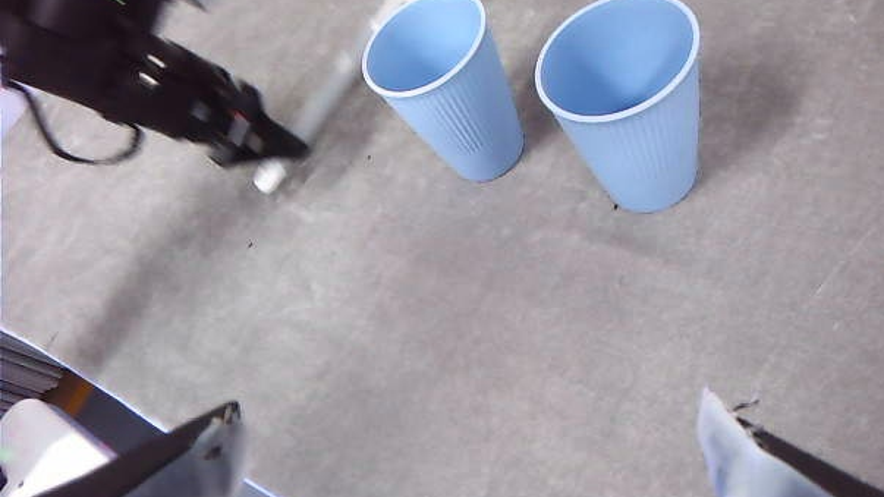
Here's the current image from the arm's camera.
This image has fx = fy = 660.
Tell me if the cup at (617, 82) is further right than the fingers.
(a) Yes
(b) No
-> (a)
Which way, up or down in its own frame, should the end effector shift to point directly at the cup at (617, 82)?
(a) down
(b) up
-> (b)
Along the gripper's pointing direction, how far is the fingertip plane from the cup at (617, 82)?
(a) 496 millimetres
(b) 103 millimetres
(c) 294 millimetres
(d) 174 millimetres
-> (c)
